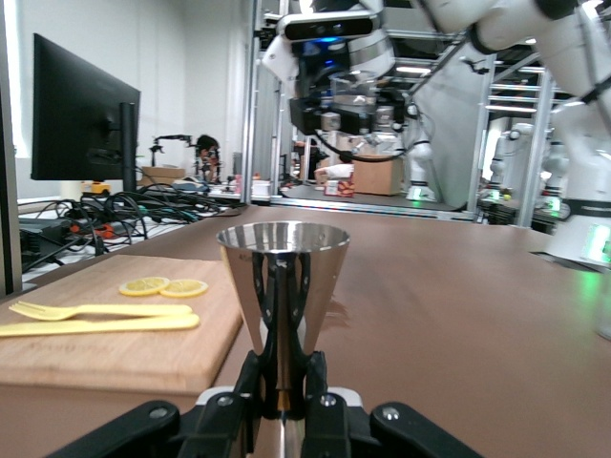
please estimate depth for the jigger @ (284, 271)
Round it. Say it as you would aloud. Answer: eleven centimetres
Depth to the spot at pixel (221, 316), please. Round it. Say it as you would aloud. Answer: thirty-eight centimetres
How much distance separates the camera from the spot at pixel (58, 346)? Round it. Say it as you would aloud. Answer: thirty centimetres
How far is the spot at pixel (79, 176) from the jigger @ (284, 271)? Round it. Say it as you would aloud. Answer: one hundred eight centimetres
Where along the depth axis is the spot at pixel (176, 320), counting from the camera? Round it. Say it as you would aloud. Answer: thirty-five centimetres
Calculate the distance from the spot at pixel (483, 297) to the spot at pixel (93, 265). Round it. Say it as you would aloud. Answer: fifty-eight centimetres
What distance is the spot at pixel (93, 265) from the camera at? Round it. Say it as you would aloud. Answer: fifty-two centimetres
